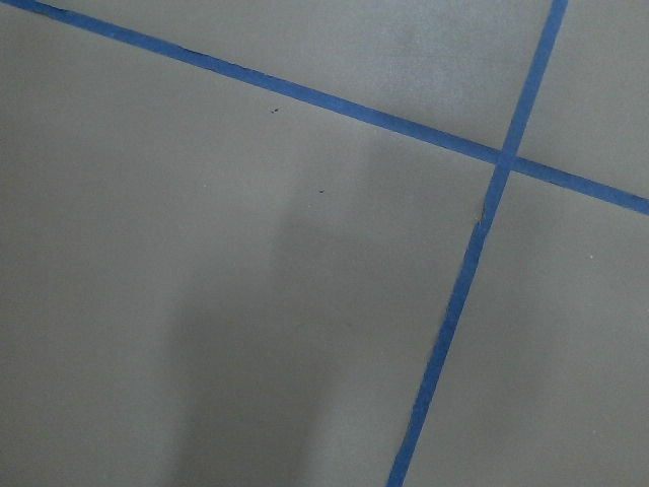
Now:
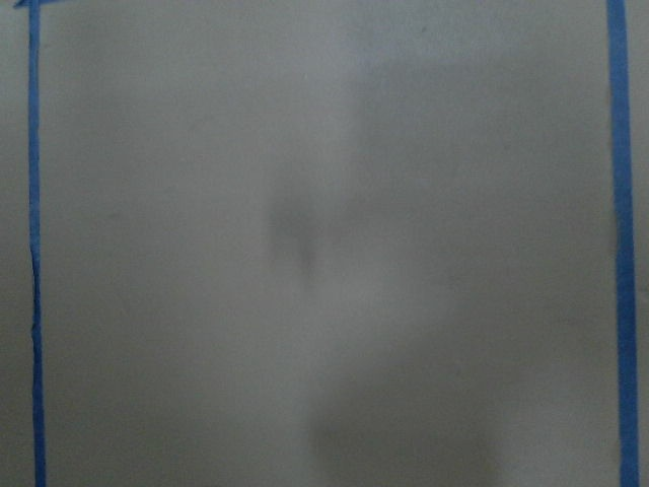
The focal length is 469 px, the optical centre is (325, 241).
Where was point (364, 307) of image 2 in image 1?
[177, 414]
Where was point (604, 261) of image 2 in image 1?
[391, 448]
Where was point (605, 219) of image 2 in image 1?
[405, 414]
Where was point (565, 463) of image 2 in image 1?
out of view
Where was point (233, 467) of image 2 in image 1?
out of view
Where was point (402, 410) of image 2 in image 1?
out of view
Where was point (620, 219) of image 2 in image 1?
[416, 418]
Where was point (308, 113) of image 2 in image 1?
[195, 218]
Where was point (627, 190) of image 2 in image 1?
[430, 395]
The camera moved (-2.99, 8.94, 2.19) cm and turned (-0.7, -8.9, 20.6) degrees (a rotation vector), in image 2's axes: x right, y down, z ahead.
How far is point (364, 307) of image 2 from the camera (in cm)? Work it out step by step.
In image 1: (177, 414)
Lens distortion: small
With the camera's turn undone = (177, 414) rotated by (0.7, 8.9, -20.6) degrees = (319, 430)
Parallax in y = 430 - 307 = 123 px
Pixels from centre = 430 - 241 = 189 px
Depth = (focal length × move down - pixels from centre × move ahead) / parallax = (469 × 8.94 - 189 × 2.19) / 123 = (4192.86 - 413.91) / 123 = 3778.95 / 123 = 30.7 cm
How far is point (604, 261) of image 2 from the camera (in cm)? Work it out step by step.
In image 1: (391, 448)
Lens distortion: small
With the camera's turn undone = (391, 448) rotated by (0.7, 8.9, -20.6) degrees = (537, 400)
Parallax in y = 400 - 261 = 139 px
Pixels from centre = 400 - 241 = 159 px
Depth = (focal length × move down - pixels from centre × move ahead) / parallax = (469 × 8.94 - 159 × 2.19) / 139 = (4192.86 - 348.21) / 139 = 3844.65 / 139 = 27.7 cm
